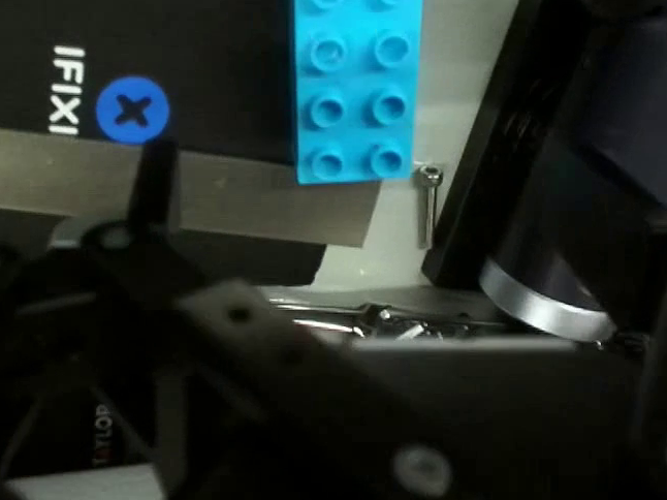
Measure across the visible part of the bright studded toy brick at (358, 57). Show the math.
Physical size ≈ 3.3 cm
Edges: (294, 59), (419, 57)
Size in pixels = √((419 − 294)² + (59 − 57)²) = 125 px
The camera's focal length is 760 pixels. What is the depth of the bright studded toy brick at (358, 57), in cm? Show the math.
Depth = focal length × physical size ÷ size in pixels = 760 × 3.3 ÷ 125 = 20.1 cm
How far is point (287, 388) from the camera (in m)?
0.078
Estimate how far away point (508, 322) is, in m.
0.271
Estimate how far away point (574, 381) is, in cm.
8.9
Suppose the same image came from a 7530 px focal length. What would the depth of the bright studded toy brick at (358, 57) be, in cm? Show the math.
Depth = focal length × physical size ÷ size in pixels = 7530 × 3.3 ÷ 125 = 198.8 cm
